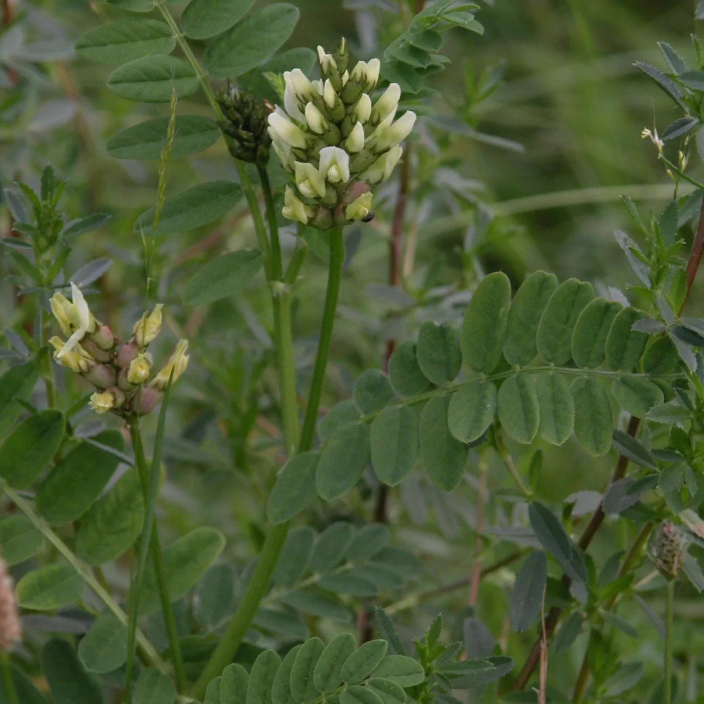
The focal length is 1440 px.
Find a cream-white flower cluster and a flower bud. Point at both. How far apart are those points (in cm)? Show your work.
Cream-white flower cluster: pixel (337, 138), depth: about 31.5 cm
Flower bud: pixel (172, 365), depth: about 33.0 cm
Offset in the image plane: about 6.3 cm
Depth offset = 33.0 - 31.5 = 1.5 cm
Straight-line distance = sqrt(offset in the image plane^2 + depth offset^2) = sqrt(6.3^2 + 1.5^2) = 6.5 cm
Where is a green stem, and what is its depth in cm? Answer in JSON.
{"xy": [278, 530], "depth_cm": 35.0}
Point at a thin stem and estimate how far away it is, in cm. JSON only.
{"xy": [159, 566], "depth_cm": 33.8}
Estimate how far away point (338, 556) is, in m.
0.405
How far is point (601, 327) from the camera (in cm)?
34.0
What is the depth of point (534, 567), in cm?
35.6
